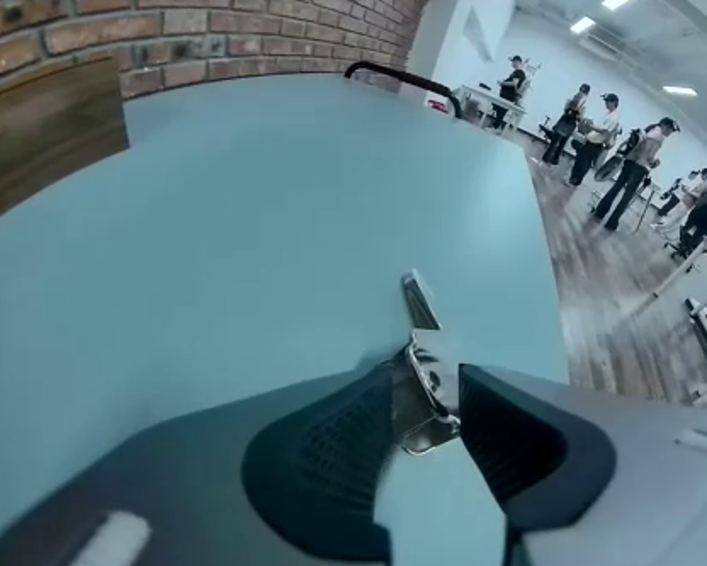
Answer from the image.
Please tell me the depth of the light blue table seen at (220, 264) as seen from the camera. Roughly is fine. 19 centimeters.
Please report the distance between the lens and the surface at (590, 199). Roughly is fine. I'd estimate 265 centimeters.
Which is nearer to the camera, would you say: the surface at (437, 175) or the surface at (361, 359)? It's the surface at (361, 359).
Which one is closer up, the surface at (476, 109) or the surface at (252, 157)? The surface at (252, 157).
